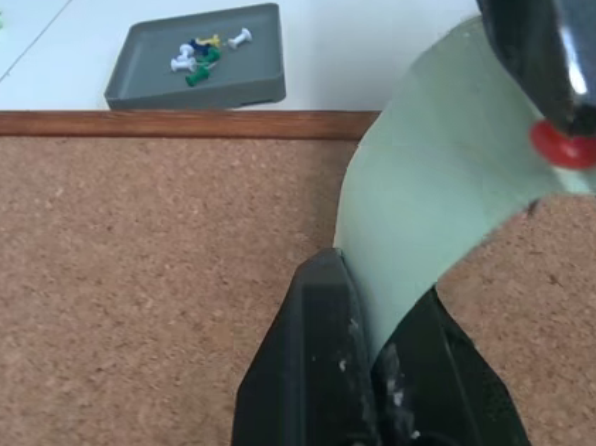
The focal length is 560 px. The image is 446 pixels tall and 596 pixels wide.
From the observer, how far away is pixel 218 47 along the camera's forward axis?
1.023ft

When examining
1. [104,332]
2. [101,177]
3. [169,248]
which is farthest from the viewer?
[101,177]

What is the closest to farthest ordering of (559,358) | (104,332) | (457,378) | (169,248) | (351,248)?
(457,378), (351,248), (559,358), (104,332), (169,248)

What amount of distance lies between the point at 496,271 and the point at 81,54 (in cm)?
28.6

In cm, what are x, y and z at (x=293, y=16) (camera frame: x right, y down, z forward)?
(-0.3, -12.5, 33.5)

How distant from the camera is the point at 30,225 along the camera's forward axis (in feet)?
0.68

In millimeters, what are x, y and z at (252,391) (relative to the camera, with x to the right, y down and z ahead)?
(-5, 19, 64)

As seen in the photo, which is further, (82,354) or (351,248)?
(82,354)

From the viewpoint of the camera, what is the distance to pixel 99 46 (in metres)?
0.35

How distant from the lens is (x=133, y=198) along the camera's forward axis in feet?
0.69

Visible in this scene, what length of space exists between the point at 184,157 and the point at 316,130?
0.05 metres

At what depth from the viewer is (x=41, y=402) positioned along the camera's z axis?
0.15 meters

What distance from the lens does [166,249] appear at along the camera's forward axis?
7.45 inches

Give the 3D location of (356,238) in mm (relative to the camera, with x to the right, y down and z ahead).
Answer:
(9, 2, 85)

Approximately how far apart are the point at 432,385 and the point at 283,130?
0.578 feet

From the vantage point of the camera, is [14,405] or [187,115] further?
[187,115]

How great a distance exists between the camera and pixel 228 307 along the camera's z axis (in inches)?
6.59

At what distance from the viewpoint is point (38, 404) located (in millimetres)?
152

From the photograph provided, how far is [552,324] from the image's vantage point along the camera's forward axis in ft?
0.49

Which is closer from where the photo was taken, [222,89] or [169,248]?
[169,248]

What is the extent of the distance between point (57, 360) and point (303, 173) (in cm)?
10.4

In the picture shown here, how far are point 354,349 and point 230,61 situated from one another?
10.17 inches

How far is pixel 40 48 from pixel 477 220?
368mm
